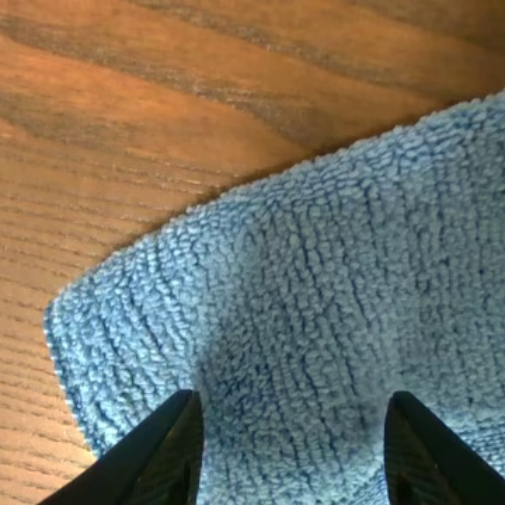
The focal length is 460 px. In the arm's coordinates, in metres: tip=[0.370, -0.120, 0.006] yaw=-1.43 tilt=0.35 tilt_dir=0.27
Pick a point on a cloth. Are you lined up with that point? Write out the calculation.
Cloth: at (480, 264)
Going straight down, the gripper lands at: (287, 397)
Offset right in the picture ≈ 0.041 m
Offset up in the picture ≈ 0.032 m
Picture right, in the arm's axes = (cos(yaw), sin(yaw)) = (cos(-1.43), sin(-1.43)) = (0.140, -0.990)
Picture up, in the arm's axes = (-sin(yaw), cos(yaw)) = (0.990, 0.140)
Move = offset right × picture right + offset up × picture up = 0.041 × (0.140, -0.990) + 0.032 × (0.990, 0.140) = (0.037, -0.036) m
Goal = tip + move = (0.370, -0.120) + (0.037, -0.036) = (0.407, -0.156) m
Distance to move = √(0.037² + (-0.036)²) = 0.052 m
Lined up (within 0.02 m)? 0.052 ≥ 0.02, so no
